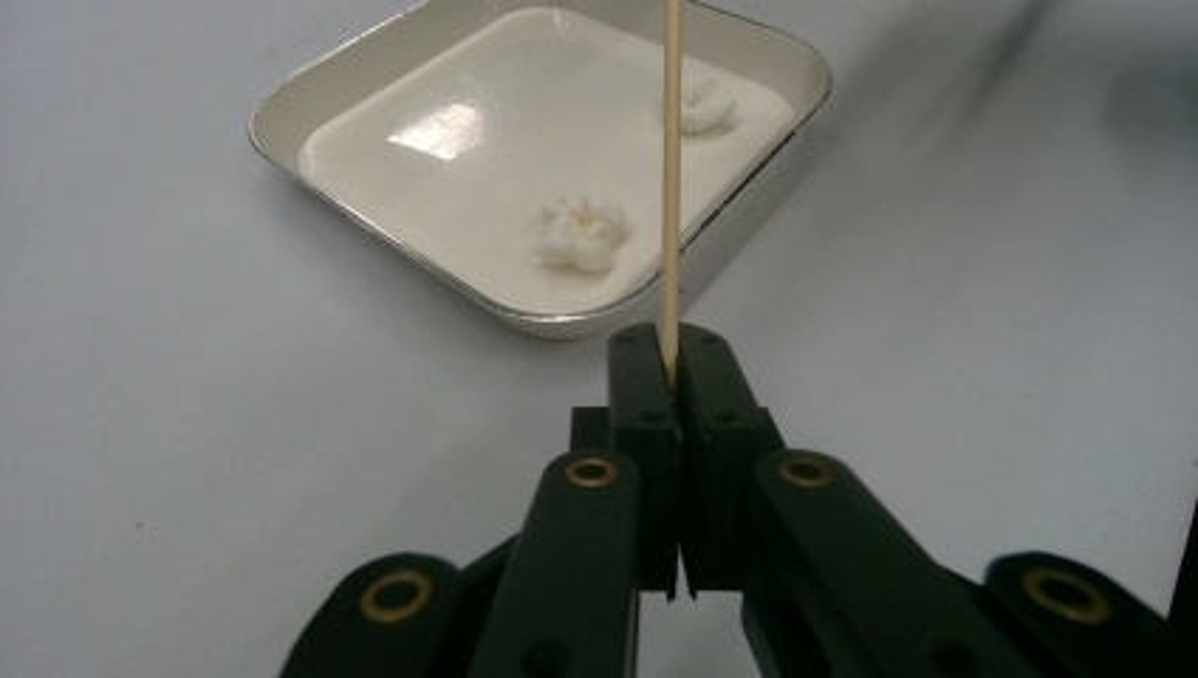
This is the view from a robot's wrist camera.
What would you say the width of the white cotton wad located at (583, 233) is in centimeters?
2.3 cm.
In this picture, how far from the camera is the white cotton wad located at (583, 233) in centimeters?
17.1 cm.
